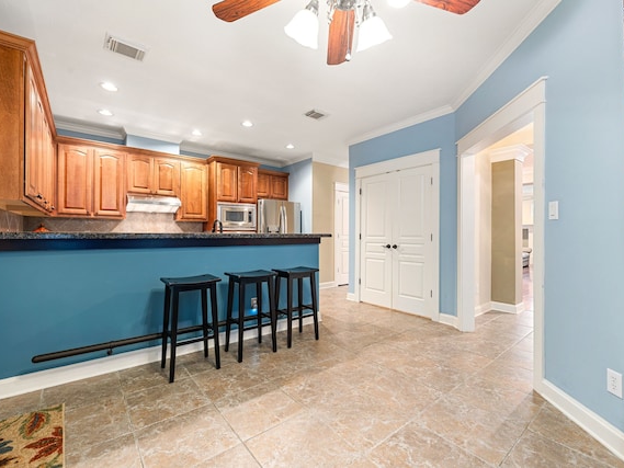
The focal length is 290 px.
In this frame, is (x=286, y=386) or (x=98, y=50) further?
(x=98, y=50)

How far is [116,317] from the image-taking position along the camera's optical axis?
2226 mm

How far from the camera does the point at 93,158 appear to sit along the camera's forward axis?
13.1 ft

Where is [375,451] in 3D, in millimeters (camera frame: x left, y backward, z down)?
(-313, -1449, 1079)

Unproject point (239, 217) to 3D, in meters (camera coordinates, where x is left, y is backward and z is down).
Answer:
(1.33, -5.21, -0.30)

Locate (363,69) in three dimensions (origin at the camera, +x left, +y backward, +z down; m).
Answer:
(-0.48, -2.77, -1.57)

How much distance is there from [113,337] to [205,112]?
285 centimetres

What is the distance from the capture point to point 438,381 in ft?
7.15

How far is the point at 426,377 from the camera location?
2.24 m

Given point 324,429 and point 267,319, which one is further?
point 267,319

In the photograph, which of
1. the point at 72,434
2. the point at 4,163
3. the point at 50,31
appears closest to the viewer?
the point at 72,434

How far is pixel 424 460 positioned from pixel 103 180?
484 cm

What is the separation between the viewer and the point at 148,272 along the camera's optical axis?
2.38m

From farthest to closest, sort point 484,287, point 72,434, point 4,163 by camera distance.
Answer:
point 484,287 > point 4,163 > point 72,434

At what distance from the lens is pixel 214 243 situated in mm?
2743

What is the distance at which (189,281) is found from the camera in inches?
86.4

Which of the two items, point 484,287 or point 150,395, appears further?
point 484,287

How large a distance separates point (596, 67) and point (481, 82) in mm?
1402

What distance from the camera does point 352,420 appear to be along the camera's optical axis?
1.69 m

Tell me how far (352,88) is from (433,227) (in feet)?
6.42

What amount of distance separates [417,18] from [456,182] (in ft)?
6.25

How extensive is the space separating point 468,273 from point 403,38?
8.25 feet

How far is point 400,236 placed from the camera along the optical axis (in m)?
4.13
